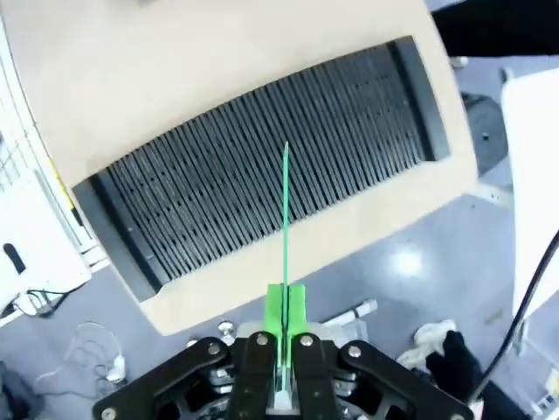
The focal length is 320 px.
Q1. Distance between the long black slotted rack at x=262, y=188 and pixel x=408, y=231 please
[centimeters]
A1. roughly 130.2 cm

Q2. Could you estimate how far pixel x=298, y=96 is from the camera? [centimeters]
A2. roughly 36.4 cm

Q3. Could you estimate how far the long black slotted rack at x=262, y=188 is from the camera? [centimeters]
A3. roughly 39.4 cm

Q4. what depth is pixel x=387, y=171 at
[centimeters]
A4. roughly 41.2 cm

